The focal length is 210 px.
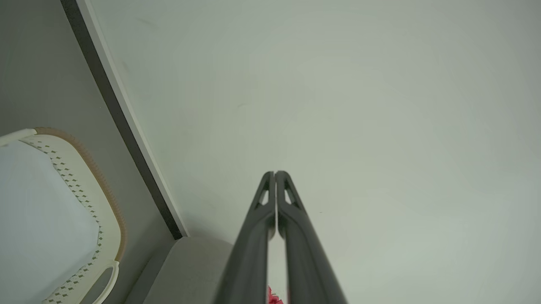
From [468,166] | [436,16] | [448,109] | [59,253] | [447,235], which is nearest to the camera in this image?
[59,253]

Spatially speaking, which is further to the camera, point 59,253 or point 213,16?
point 213,16

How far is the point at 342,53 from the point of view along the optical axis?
47.8 cm

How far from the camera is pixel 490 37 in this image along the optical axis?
0.43 metres

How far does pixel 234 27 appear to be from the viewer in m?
0.46

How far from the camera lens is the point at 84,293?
13.82 inches

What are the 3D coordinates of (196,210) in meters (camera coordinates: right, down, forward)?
(-0.283, 0.190, 0.784)

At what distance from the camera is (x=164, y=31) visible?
0.47m

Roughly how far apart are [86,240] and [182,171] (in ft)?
1.04

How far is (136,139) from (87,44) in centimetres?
26.2

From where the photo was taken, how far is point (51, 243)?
354 millimetres

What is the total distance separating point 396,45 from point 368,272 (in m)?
0.92

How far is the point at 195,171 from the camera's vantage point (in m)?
0.68

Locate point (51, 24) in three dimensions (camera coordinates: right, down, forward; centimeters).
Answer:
(-48.6, -30.2, 41.8)

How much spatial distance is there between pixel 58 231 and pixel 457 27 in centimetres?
92.0

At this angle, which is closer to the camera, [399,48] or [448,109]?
[399,48]

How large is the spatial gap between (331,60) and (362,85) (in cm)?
10.2

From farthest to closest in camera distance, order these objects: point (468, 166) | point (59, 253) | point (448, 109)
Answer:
point (468, 166) → point (448, 109) → point (59, 253)

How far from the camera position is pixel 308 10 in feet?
1.43

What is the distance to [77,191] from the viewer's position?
39.1 cm

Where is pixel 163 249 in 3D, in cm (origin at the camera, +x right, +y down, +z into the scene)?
(-36.3, 30.0, 68.9)

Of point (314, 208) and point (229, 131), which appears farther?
point (314, 208)

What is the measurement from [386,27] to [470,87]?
27.3cm
